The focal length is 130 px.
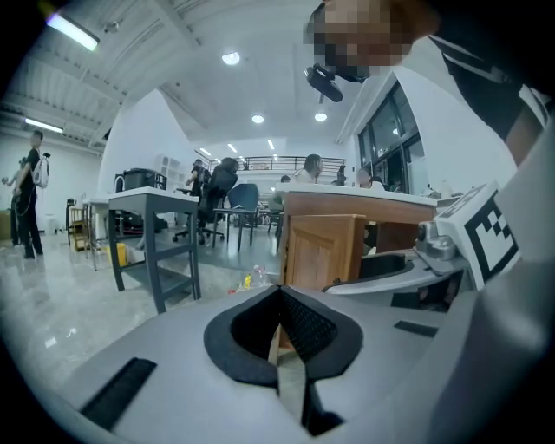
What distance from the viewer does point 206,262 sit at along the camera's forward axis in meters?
0.91

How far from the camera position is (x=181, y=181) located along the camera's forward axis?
10.507ft

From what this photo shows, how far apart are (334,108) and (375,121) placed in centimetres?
158.7

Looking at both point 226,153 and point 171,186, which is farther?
point 226,153

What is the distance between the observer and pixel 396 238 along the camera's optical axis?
1.735 feet

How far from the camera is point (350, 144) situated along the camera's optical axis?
479.0 cm

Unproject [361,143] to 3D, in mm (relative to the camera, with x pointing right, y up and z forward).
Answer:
(3480, 3233, 4462)

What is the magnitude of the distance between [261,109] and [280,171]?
269.9 centimetres

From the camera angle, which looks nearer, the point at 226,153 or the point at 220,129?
the point at 220,129

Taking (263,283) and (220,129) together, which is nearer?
(263,283)

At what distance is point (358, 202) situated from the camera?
35.1 centimetres

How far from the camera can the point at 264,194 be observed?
5765mm

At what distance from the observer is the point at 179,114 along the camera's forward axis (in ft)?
10.61

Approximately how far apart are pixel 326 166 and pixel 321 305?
21.145 ft

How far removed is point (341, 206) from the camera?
358 millimetres

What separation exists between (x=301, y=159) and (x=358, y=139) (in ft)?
8.88

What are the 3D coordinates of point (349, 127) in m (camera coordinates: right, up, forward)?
(2.966, 3.918, 4.375)

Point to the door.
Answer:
(322, 252)
